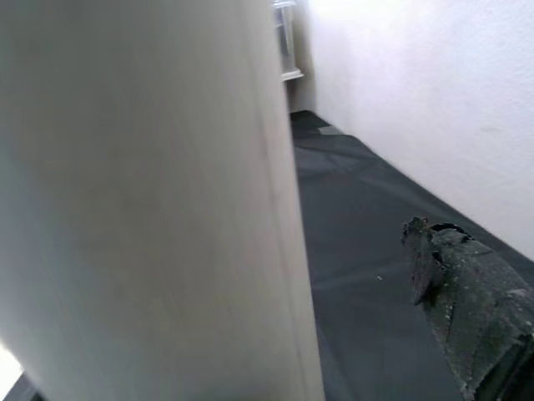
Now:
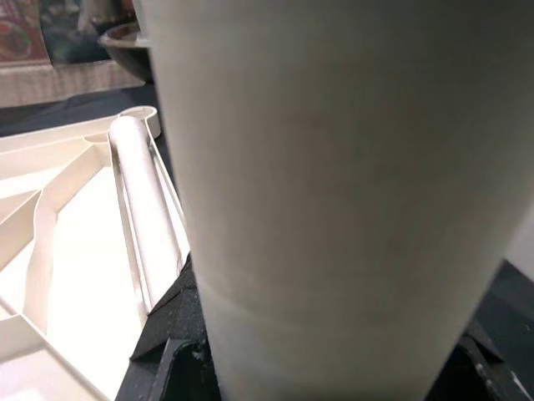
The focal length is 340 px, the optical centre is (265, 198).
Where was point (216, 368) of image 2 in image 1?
out of view
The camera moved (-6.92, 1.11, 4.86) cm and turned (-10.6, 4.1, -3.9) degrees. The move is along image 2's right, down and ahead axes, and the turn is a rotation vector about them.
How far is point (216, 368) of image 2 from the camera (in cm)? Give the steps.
Match in image 1: out of view, so can't triangulate
Estimated depth ≈ 6.3 cm
